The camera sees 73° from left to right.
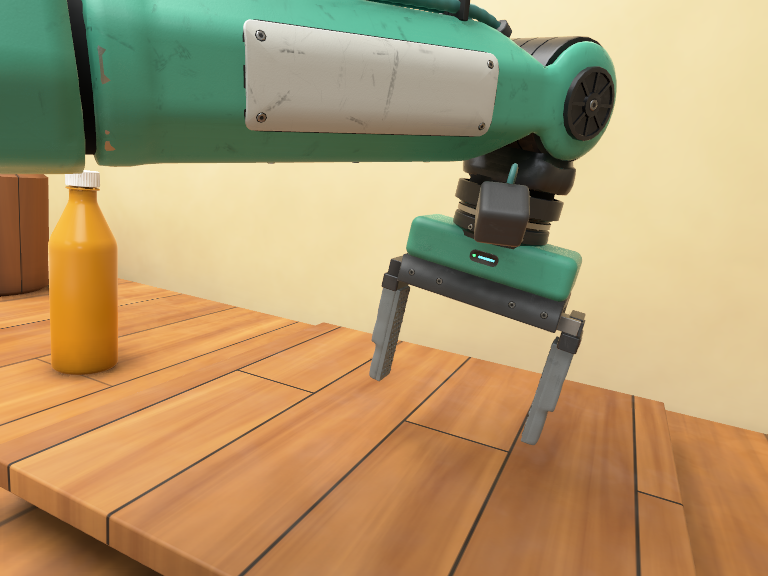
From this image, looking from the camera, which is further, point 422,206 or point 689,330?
point 422,206

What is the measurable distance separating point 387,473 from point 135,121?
0.270 meters

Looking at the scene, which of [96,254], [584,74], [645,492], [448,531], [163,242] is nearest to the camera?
[584,74]

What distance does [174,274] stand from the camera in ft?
3.487

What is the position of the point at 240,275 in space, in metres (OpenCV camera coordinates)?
(-0.276, -0.024, 0.990)

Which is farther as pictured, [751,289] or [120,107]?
[751,289]

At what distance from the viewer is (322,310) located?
922 mm

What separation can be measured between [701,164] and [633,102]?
11.6 centimetres

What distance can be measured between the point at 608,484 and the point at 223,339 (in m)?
0.535

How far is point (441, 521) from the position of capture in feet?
1.017

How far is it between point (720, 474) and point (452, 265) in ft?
1.217

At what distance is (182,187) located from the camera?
1.021 meters

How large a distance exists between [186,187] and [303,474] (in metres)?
0.818

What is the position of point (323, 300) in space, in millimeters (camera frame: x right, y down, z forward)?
(-108, 22, 918)

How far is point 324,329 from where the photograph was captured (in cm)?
67.4

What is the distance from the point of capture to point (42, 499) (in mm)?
310

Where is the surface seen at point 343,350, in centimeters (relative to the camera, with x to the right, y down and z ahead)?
(-4.7, 7.3, 60.0)

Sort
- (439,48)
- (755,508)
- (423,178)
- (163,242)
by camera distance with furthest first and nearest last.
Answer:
(163,242) > (423,178) > (755,508) > (439,48)

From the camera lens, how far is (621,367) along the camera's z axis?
28.49 inches

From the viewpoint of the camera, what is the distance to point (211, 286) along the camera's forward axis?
1.025 metres

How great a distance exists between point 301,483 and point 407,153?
0.714 feet

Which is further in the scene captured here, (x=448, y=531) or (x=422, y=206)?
(x=422, y=206)

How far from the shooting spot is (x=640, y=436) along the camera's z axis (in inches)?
17.88
